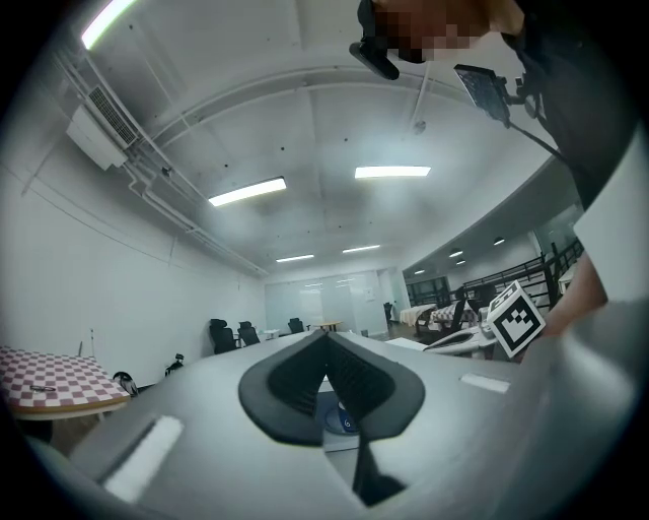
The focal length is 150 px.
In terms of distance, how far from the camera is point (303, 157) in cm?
256.5

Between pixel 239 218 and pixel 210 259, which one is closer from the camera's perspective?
pixel 210 259

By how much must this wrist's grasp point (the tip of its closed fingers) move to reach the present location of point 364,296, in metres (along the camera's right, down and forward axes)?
(1.595, 1.449, 5.713)

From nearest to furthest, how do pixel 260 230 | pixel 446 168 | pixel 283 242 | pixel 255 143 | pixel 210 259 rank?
1. pixel 255 143
2. pixel 446 168
3. pixel 210 259
4. pixel 260 230
5. pixel 283 242

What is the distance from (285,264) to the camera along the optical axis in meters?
6.34

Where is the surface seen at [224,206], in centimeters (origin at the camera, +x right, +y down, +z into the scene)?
(-252.5, -130.8, 338.6)

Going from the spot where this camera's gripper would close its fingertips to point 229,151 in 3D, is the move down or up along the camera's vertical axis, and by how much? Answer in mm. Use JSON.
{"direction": "up", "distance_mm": 1897}

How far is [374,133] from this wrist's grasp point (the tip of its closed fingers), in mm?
3203

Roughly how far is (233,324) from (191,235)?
271.5cm

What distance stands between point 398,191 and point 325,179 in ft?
6.73

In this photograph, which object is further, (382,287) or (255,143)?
(382,287)

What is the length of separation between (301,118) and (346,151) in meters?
1.05

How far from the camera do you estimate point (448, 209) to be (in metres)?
3.03

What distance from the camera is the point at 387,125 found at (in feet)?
6.67

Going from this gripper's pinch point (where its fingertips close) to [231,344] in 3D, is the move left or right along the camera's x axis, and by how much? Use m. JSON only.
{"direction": "left", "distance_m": 1.827}

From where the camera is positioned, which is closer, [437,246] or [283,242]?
[437,246]

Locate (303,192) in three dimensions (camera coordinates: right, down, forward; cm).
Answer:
(-48.2, -156.8, 346.6)

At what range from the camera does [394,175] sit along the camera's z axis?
2029 millimetres

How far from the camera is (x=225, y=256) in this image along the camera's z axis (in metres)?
3.81

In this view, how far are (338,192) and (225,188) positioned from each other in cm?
263.3

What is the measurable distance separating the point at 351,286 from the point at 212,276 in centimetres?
475.5

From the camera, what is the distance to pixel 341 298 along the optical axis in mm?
5840

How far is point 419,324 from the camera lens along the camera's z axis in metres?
3.90

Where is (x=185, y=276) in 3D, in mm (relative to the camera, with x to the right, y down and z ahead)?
(-2919, 394, 2551)

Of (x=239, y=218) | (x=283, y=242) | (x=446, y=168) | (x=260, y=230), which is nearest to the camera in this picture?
(x=446, y=168)

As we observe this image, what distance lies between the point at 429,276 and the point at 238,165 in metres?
7.50

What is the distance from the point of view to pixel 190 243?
2.80m
